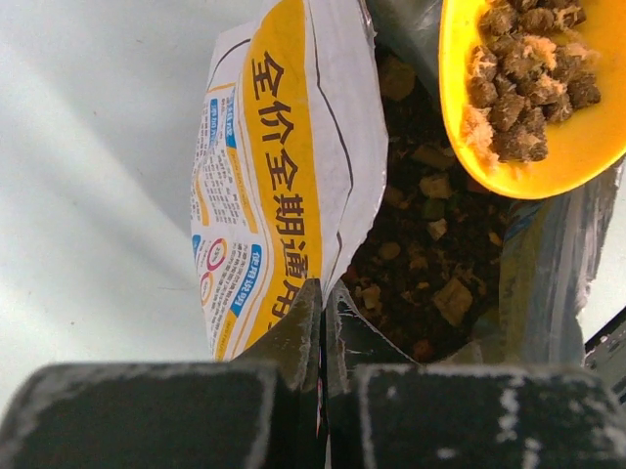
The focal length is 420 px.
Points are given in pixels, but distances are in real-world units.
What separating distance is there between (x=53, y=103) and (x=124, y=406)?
44.3 cm

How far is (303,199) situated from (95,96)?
326mm

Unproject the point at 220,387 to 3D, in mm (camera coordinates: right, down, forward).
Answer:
(-7, 12, 34)

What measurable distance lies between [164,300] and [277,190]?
0.926 ft

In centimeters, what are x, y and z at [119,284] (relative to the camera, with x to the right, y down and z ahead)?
(-18.3, 4.8, 40.7)

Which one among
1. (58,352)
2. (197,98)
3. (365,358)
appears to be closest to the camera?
(365,358)

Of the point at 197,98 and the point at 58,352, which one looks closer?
the point at 197,98

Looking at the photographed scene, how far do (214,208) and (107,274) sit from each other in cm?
24.2

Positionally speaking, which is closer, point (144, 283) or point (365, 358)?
point (365, 358)

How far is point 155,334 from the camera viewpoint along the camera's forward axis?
411 millimetres

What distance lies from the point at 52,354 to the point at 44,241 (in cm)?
11.1

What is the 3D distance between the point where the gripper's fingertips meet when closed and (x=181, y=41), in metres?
0.323

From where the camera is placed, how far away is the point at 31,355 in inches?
16.51

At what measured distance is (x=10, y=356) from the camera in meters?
0.421

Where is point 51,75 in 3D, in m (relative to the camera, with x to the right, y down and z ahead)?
(-0.237, -0.144, 0.389)

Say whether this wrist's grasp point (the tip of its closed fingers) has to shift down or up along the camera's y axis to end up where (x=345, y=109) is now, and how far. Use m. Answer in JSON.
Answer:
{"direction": "up", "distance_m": 0.057}

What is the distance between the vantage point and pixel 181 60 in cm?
38.2

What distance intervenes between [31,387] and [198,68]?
391 mm

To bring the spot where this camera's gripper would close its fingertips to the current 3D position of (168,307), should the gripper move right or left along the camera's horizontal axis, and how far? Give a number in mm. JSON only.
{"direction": "left", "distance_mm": 142}

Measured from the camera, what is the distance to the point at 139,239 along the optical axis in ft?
1.317

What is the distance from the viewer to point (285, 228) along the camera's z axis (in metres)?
0.162

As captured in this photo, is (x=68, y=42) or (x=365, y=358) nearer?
(x=365, y=358)

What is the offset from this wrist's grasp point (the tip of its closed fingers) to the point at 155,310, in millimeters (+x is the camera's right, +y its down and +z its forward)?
(-155, 55, 259)

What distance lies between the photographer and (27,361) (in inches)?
16.55

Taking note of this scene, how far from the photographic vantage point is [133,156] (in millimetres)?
393

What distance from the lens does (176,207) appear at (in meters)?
0.396

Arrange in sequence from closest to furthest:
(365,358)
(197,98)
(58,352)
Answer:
(365,358) < (197,98) < (58,352)
